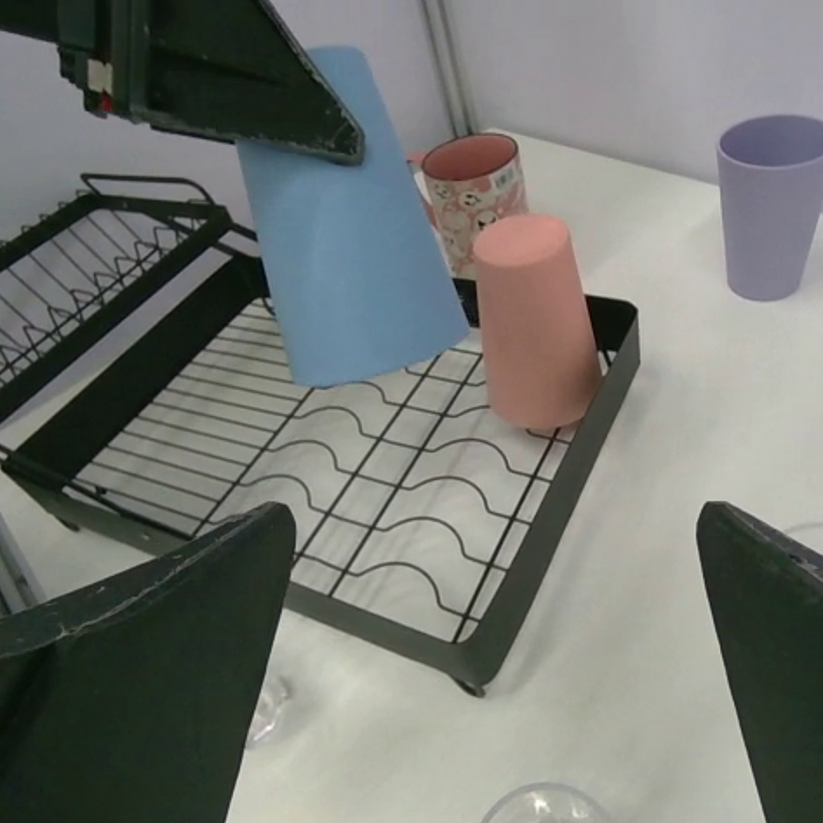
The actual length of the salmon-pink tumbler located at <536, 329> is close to 14.5 cm.
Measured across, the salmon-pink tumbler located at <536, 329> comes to 7.1 cm.
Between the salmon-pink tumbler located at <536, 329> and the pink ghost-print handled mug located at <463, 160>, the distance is 27.9 cm.
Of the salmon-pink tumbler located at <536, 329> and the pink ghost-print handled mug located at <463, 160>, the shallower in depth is the salmon-pink tumbler.
